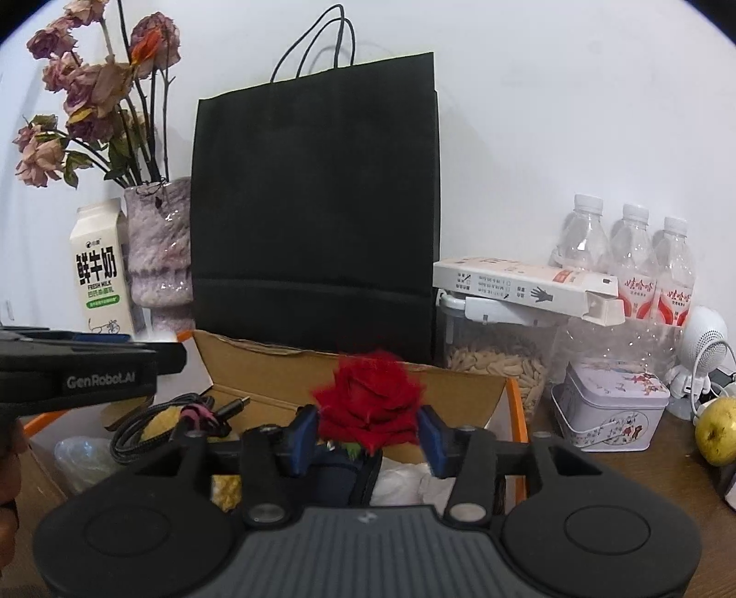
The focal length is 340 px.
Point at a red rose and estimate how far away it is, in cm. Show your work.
Pixel: (371, 403)
Edges: (362, 356), (377, 449)
Span in the image = √((377 − 362)² + (449 − 356)²) = 94 px
Real span ≈ 4.0 cm
Depth = focal length × real span / span in the image = 340 × 4.0 / 94 = 14.5 cm
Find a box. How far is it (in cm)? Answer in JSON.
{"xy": [609, 405], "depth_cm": 23.7}
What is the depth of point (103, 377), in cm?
9.4
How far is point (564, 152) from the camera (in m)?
0.29
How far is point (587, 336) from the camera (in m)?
0.30
